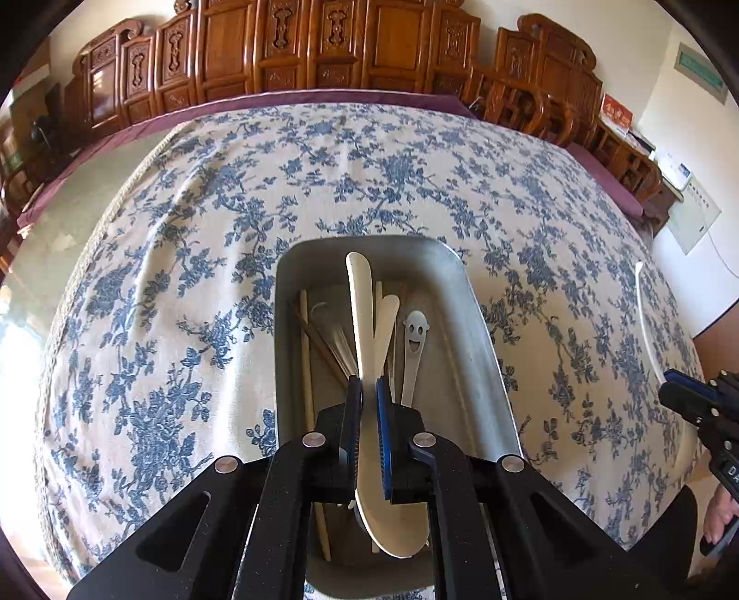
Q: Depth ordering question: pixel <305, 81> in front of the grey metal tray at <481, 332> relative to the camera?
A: Nope
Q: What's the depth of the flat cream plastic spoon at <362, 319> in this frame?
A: 14.3 cm
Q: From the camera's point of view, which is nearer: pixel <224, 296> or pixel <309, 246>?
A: Pixel <309, 246>
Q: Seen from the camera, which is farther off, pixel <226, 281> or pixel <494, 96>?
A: Pixel <494, 96>
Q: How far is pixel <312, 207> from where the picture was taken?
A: 27.9 cm
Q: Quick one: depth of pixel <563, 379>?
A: 20.6 cm
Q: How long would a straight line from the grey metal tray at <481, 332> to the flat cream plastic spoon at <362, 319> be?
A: 7.5 cm
